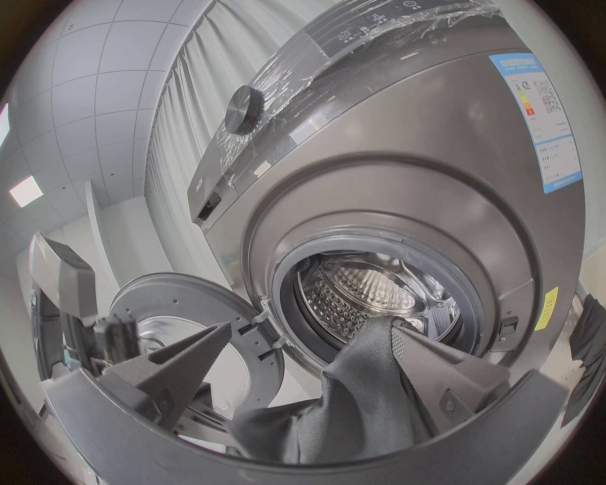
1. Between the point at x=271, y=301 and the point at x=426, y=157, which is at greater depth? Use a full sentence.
Comparing the point at x=271, y=301 with the point at x=426, y=157, the object at greater depth is the point at x=271, y=301.
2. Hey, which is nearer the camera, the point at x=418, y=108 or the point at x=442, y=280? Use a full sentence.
In the comparison between the point at x=418, y=108 and the point at x=442, y=280, the closer to the camera is the point at x=418, y=108.
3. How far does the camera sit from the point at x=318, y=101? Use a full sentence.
Along the camera's viewing axis, the point at x=318, y=101 is 11.7 cm out.
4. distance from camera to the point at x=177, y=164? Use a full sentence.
Looking through the camera, the point at x=177, y=164 is about 135.5 cm away.
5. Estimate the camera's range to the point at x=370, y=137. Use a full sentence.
The distance from the camera to the point at x=370, y=137 is 11.3 cm.
